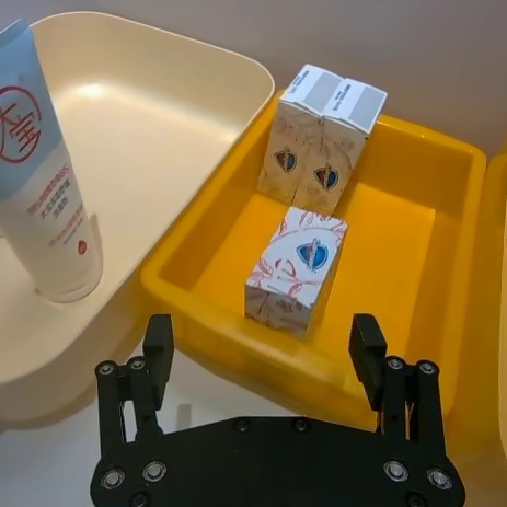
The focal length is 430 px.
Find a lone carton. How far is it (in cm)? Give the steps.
Position in the image: (298, 267)
Edge pixels: (268, 325), (318, 214)
Apparent size = √((318 − 268)² + (325 − 214)²) = 122 px
Real size ≈ 6.7 cm
Depth = focal length × real size ÷ apparent size = 430 × 6.7 ÷ 122 = 23.6 cm
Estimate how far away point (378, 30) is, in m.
0.336
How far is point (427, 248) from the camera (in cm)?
36.8
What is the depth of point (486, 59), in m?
0.316
